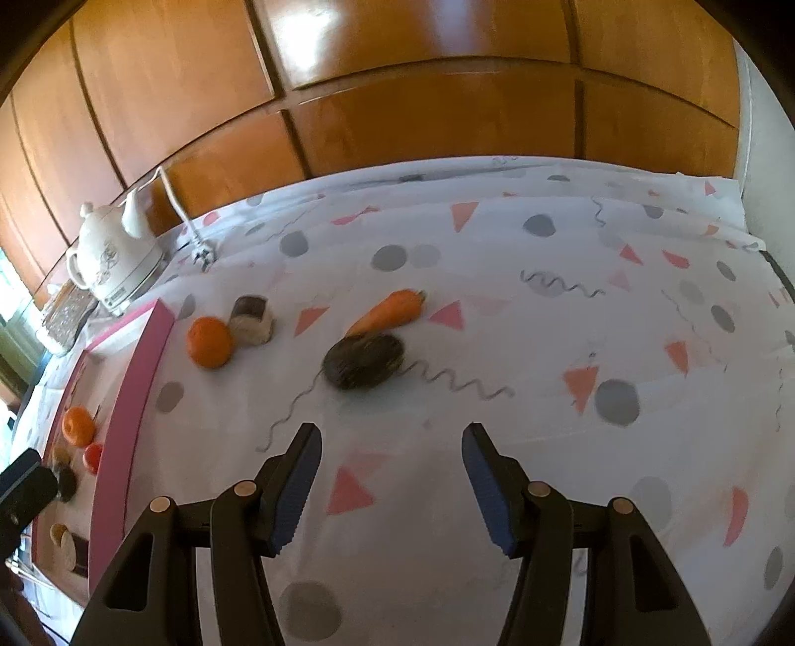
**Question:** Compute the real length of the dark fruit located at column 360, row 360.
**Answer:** ~0.043 meters

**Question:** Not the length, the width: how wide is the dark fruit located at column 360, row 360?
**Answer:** ~0.029 meters

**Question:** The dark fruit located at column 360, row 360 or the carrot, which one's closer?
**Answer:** the dark fruit

